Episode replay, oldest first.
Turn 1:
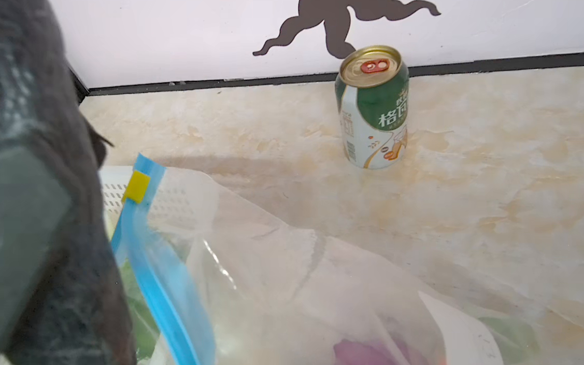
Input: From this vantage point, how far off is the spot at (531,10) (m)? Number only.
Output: 0.475
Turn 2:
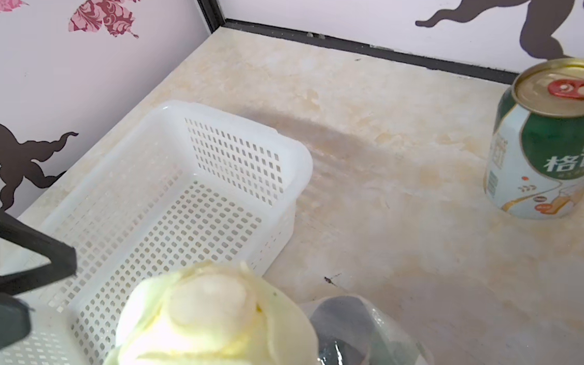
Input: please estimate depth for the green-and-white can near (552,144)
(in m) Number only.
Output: 0.294
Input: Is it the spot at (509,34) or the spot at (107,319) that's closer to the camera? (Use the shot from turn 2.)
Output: spot at (107,319)
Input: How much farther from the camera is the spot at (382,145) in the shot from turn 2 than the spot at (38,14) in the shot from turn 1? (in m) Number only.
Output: 0.399
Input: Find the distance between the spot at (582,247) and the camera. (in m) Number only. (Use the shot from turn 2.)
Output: 0.342
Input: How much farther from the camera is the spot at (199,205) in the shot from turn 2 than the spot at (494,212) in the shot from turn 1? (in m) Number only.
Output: 0.082
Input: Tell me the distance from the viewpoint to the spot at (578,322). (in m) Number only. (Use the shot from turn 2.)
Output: 0.311
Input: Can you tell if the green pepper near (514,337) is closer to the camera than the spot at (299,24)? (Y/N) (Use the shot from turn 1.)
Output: Y.
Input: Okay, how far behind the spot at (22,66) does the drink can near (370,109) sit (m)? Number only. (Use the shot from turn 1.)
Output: 0.308
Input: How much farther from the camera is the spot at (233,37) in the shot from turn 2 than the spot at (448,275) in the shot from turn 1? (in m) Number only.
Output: 0.361
